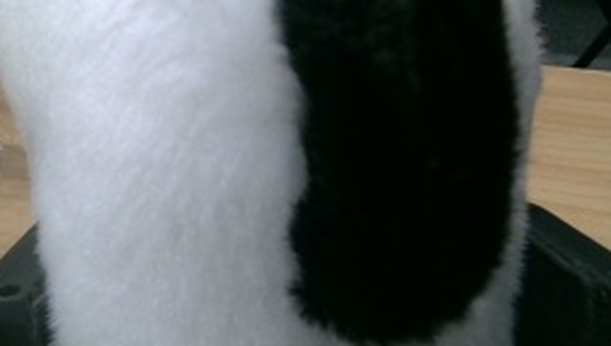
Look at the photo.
Which of the two, the spot at pixel (570, 88) or the spot at pixel (609, 211), is further from the camera? Answer in JSON.
Answer: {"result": "spot at pixel (570, 88)"}
What is the depth value of the spot at pixel (600, 22)? [metres] Answer in JSON.
Answer: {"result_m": 1.72}
distance the spot at pixel (554, 192) and the spot at pixel (600, 22)
[metres] Answer in JSON.
Answer: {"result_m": 1.66}
The spot at pixel (604, 243) vs the spot at pixel (539, 158): is the first one nearer the camera? Answer in JSON.
Answer: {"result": true}
depth of the spot at pixel (573, 189)
[metres] Answer in JSON.
Answer: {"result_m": 0.31}
The spot at pixel (554, 192) — depth? [metres] Answer in JSON.
Answer: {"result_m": 0.31}
